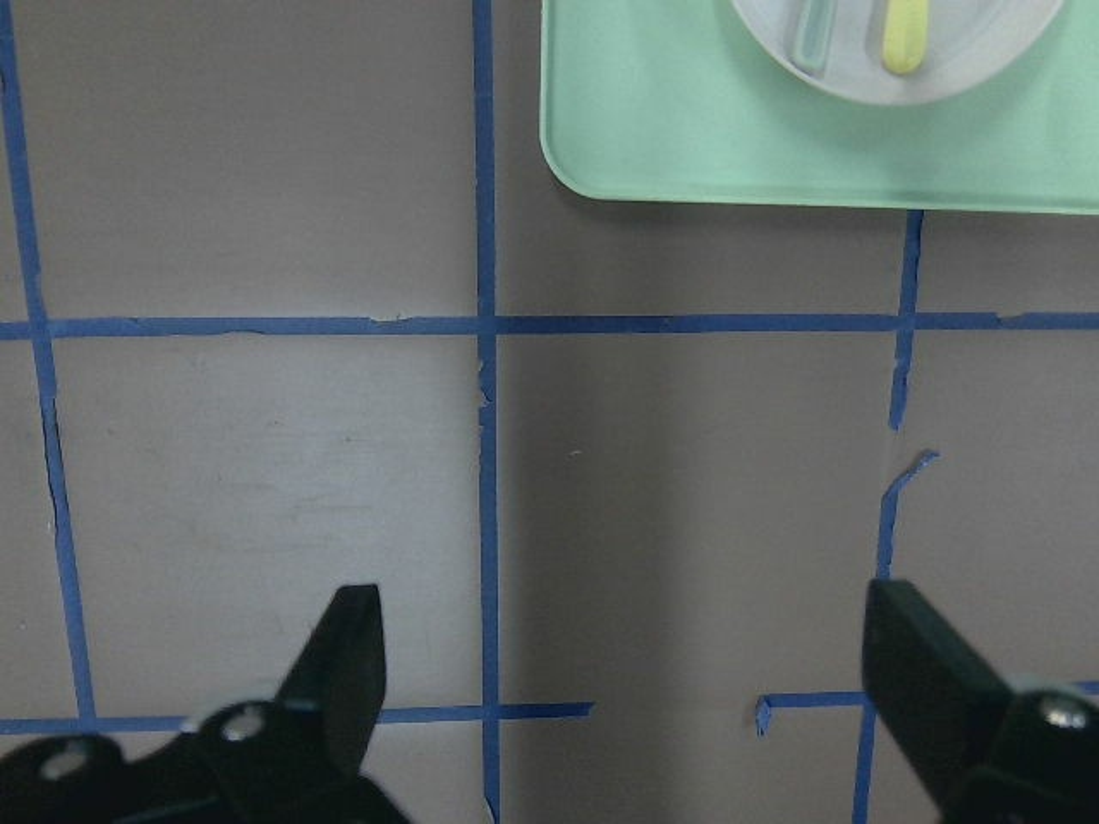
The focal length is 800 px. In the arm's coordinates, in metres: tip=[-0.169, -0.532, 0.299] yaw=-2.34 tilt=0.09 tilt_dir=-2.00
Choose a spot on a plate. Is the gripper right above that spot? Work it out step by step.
Plate: at (974, 35)
Where the gripper would land: (551, 387)
Offset right in the image ≈ 0.221 m
Offset up in the image ≈ 0.181 m
Image right, in the arm's axes = (cos(yaw), sin(yaw)) = (cos(-2.34), sin(-2.34)) = (-0.696, -0.718)
Image up, in the arm's axes = (-sin(yaw), cos(yaw)) = (0.718, -0.696)
Move = offset right × image right + offset up × image up = 0.221 × (-0.696, -0.718) + 0.181 × (0.718, -0.696) = (-0.024, -0.285) m
Target = tip + move = (-0.169, -0.532) + (-0.024, -0.285) = (-0.193, -0.817) m
Distance to move = √((-0.024)² + (-0.285)²) = 0.286 m
Lined up (within 0.02 m)? 0.286 ≥ 0.02, so no
